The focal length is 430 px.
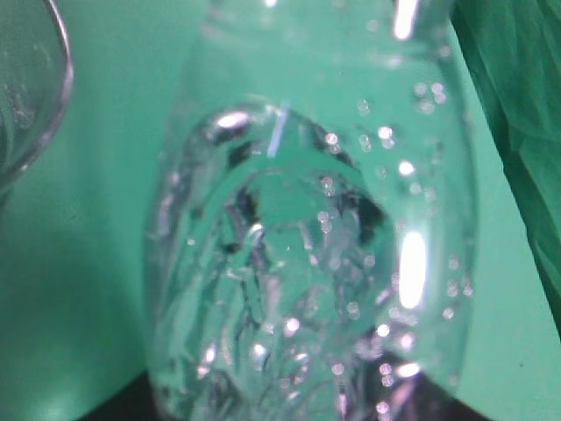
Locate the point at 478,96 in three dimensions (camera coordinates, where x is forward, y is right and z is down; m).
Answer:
(0.386, 0.174, -0.087)

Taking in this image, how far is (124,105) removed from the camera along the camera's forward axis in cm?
22.7

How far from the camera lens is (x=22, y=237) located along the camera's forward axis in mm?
188

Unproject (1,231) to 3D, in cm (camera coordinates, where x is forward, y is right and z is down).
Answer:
(18.5, -12.0, 1.6)

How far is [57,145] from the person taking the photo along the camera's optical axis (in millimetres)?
205

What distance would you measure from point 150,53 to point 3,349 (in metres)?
0.160

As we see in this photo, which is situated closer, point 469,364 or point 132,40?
point 132,40

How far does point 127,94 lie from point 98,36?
3.2 cm

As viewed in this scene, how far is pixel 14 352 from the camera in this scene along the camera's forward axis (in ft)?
0.582

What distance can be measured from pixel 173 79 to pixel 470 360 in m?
0.291

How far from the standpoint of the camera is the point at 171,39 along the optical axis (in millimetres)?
250

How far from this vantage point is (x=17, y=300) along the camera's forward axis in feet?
0.596

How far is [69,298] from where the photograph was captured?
191 millimetres

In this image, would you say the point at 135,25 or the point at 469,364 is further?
the point at 469,364

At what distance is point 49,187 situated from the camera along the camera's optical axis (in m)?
0.199

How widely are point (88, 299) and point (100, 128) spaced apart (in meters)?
0.083

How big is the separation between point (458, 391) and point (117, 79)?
299 mm

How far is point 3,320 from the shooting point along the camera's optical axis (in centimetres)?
17.7

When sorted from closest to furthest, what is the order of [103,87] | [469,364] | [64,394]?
[64,394] < [103,87] < [469,364]

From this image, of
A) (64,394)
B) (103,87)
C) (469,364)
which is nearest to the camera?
(64,394)

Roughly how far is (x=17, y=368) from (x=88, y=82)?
0.442 feet

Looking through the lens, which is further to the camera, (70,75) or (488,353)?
(488,353)

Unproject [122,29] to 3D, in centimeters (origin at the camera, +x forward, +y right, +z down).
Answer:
(23.2, -8.6, -8.9)
